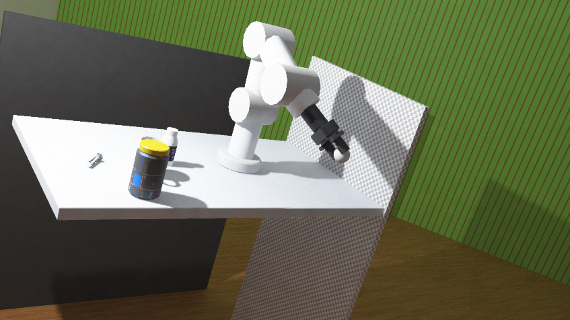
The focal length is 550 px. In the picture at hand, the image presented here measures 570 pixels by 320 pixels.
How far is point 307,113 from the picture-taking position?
4.306 feet

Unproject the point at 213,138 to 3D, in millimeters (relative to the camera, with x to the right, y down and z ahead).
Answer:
(-240, -73, 1834)

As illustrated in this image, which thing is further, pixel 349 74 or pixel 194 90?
pixel 194 90

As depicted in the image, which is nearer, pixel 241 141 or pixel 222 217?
pixel 222 217

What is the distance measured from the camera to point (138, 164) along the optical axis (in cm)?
121.4

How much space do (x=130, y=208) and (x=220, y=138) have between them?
0.705 meters

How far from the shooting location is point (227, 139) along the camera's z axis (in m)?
1.865

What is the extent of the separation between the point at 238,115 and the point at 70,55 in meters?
0.646

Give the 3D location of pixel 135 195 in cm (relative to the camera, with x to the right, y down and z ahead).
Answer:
(-33.7, 8.1, 123.1)

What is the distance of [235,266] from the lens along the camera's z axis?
9.211ft

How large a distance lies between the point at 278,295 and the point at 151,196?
975 mm

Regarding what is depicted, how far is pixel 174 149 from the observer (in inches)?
57.62

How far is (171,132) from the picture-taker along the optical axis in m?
1.445

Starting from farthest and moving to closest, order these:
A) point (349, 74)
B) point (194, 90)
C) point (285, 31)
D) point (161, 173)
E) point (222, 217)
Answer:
point (194, 90), point (349, 74), point (285, 31), point (222, 217), point (161, 173)

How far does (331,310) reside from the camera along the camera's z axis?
1833 mm

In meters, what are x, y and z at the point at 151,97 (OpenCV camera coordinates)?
(-0.489, -0.230, 1.993)

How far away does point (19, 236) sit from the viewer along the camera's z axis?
1936 millimetres

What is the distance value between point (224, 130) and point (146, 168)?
103.0cm

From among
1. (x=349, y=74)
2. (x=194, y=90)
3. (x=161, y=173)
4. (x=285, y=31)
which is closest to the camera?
(x=161, y=173)

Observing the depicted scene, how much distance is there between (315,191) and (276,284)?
1.963 ft

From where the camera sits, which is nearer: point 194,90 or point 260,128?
point 260,128

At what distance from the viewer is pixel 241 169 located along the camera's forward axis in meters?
1.583

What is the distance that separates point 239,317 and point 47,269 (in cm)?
77.6
